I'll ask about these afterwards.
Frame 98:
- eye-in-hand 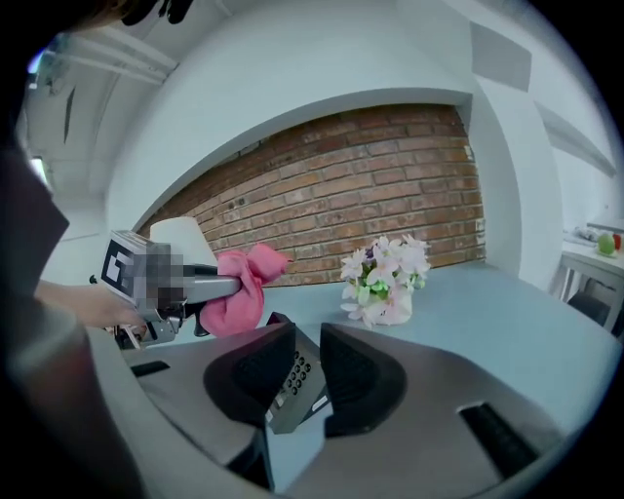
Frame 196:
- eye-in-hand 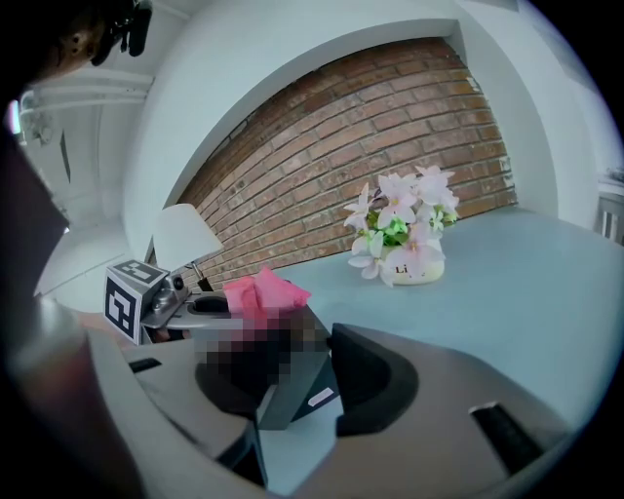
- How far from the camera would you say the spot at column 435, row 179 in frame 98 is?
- Looks like 42.1 centimetres.
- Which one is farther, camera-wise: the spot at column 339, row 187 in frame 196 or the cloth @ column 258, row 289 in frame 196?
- Looks like the spot at column 339, row 187 in frame 196.
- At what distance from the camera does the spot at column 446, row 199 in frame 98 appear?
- Looks like 42.2 centimetres.
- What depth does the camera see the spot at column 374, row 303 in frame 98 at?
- The spot at column 374, row 303 in frame 98 sits about 24.1 centimetres away.
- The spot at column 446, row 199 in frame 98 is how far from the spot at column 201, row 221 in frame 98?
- 118.4 centimetres or so.
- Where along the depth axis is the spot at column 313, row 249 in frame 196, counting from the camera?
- The spot at column 313, row 249 in frame 196 sits about 58.8 centimetres away.
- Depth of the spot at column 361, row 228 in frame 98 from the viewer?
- Maybe 53.1 centimetres.
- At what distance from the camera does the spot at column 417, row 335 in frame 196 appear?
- It's 14.1 centimetres away.
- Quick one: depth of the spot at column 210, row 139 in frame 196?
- 46.3 centimetres.
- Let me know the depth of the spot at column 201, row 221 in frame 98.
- Its depth is about 73.2 centimetres.
